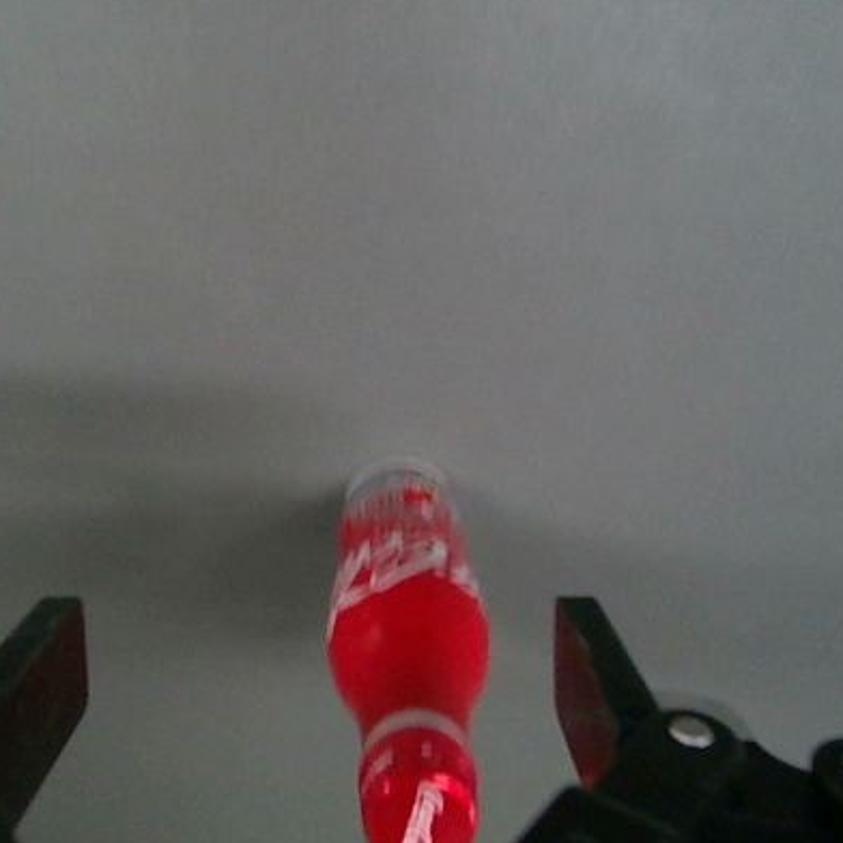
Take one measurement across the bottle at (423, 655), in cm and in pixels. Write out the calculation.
Physical span ≈ 4.7 cm
Edge pixels: (327, 655), (489, 655)
Span in pixels = 489 - 327 = 162 px
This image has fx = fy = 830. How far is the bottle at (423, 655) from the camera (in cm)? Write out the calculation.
Depth = focal length · physical span / span in pixels = 830 · 4.7 / 162 = 24.1 cm
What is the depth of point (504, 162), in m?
0.345
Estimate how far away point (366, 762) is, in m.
0.198
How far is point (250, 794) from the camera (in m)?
0.388
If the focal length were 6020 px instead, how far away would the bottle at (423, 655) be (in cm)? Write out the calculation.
Depth = focal length · physical span / span in pixels = 6020 · 4.7 / 162 = 174.7 cm
